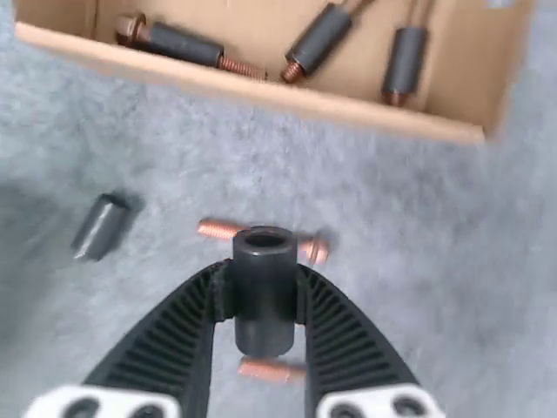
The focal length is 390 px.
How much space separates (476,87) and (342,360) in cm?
14.7

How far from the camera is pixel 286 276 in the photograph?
11.2 cm

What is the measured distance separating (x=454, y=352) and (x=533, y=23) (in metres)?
0.203

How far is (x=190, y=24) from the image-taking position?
0.675 feet

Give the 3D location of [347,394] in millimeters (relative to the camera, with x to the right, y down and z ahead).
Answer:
(12, 37, 79)

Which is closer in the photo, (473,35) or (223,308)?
(223,308)

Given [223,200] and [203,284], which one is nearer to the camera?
[203,284]

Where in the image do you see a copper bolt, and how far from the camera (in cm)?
(216,229), 22.1 cm

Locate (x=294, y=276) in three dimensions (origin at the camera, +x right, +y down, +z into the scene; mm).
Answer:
(2, 20, 116)

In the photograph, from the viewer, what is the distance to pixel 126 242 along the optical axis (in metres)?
0.226

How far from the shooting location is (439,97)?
0.686ft

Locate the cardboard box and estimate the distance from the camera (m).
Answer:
(261, 91), 0.151 m

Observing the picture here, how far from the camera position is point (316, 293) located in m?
0.114

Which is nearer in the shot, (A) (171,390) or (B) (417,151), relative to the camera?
(A) (171,390)

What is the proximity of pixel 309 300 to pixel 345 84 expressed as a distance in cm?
14.5

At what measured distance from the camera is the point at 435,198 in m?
0.235

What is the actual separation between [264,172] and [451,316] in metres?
0.150

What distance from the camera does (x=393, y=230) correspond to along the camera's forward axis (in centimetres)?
23.7

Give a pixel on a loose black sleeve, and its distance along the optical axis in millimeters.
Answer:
(100, 226), 208 millimeters

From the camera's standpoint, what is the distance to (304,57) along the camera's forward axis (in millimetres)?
197
